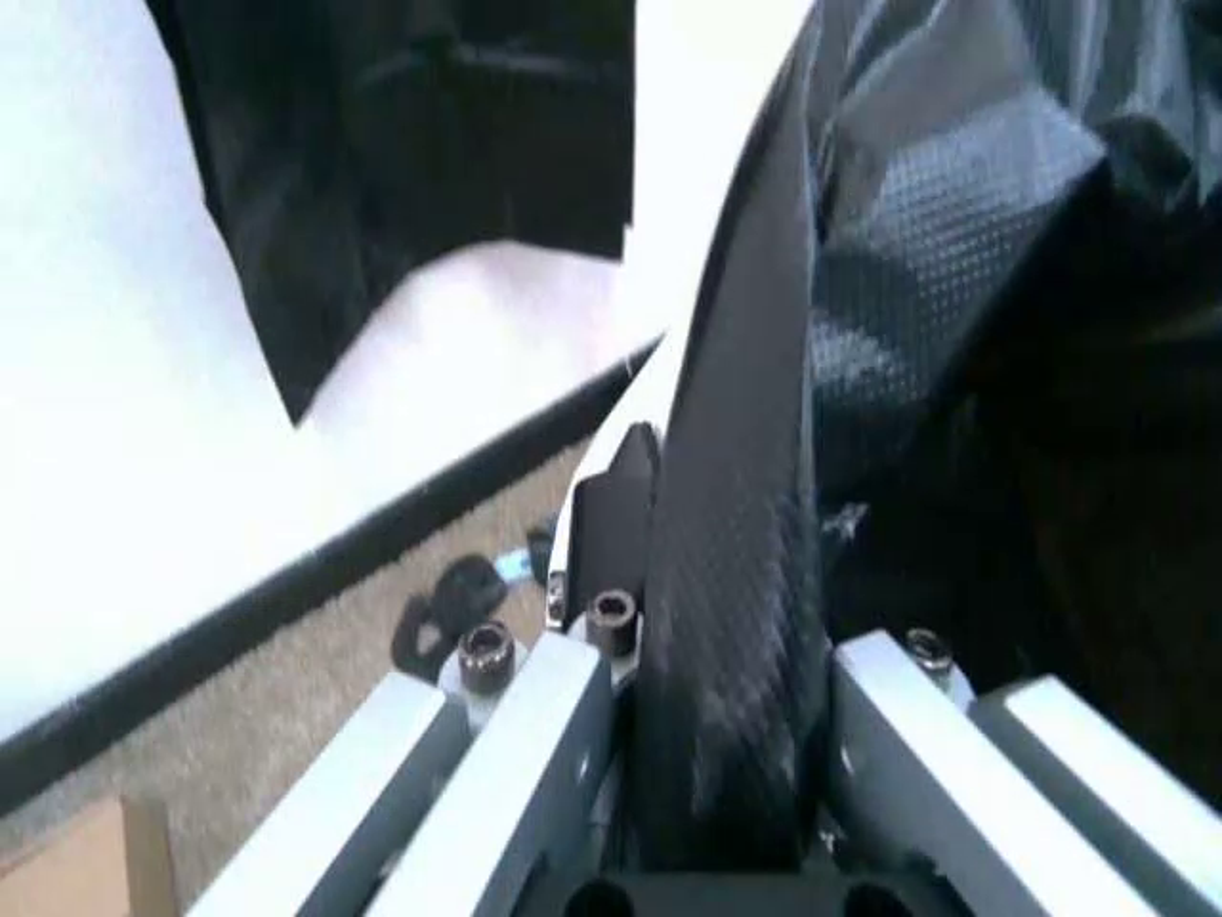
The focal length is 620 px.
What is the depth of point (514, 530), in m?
0.628
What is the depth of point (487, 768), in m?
0.069
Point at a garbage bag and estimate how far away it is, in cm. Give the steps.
Location: (375, 134)
Opposite edges: (210, 210), (629, 210)
Span in pixels = 629 - 210 = 419 px
Actual span: about 27.0 cm
Depth = focal length * actual span / span in pixels = 620 * 27.0 / 419 = 40.0 cm
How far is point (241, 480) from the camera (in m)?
0.459
